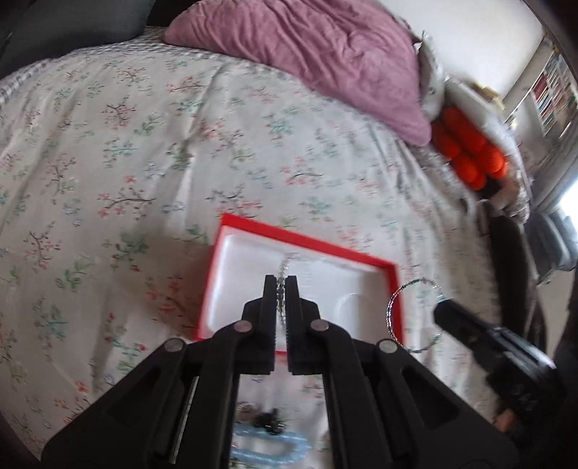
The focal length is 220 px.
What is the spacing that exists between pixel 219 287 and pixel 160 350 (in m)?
0.088

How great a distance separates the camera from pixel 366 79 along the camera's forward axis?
45.9cm

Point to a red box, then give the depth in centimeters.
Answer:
(231, 260), 16.3 centimeters

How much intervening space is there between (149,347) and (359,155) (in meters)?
0.383

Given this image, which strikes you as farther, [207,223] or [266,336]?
[207,223]

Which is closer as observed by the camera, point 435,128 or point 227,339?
point 227,339

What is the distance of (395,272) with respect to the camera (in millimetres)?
203

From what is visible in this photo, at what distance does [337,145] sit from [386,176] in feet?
0.355

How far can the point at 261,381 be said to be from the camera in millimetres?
152

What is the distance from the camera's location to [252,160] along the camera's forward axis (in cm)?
25.8

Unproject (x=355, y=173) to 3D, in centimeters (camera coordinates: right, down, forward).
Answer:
(11.9, -8.5, 32.9)

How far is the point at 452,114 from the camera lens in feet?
1.930

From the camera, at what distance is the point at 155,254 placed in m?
0.169

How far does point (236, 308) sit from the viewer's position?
0.488ft

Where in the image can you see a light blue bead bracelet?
[267,446]

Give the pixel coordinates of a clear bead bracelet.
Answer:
(285,263)

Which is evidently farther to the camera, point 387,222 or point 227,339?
point 387,222

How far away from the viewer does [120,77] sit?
218mm

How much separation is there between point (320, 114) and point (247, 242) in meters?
0.283

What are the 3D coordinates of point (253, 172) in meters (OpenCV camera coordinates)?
(-0.030, -0.064, 0.254)
